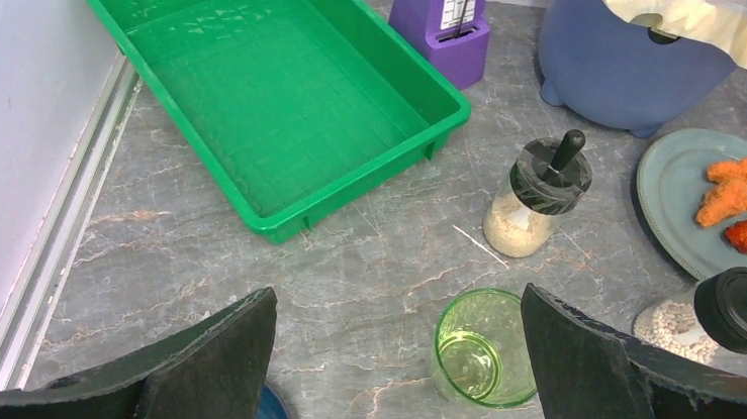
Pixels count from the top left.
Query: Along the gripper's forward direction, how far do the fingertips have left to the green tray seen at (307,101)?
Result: The green tray seen at (307,101) is 35.5 cm ahead.
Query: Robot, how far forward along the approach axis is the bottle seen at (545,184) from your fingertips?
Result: Roughly 17.3 cm.
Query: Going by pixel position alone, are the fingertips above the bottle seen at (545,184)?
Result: Nope.
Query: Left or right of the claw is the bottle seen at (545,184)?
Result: It's right for the bottle seen at (545,184).
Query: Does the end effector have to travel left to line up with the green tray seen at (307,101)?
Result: Yep.
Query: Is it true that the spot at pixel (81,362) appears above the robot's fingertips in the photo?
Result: Nope.
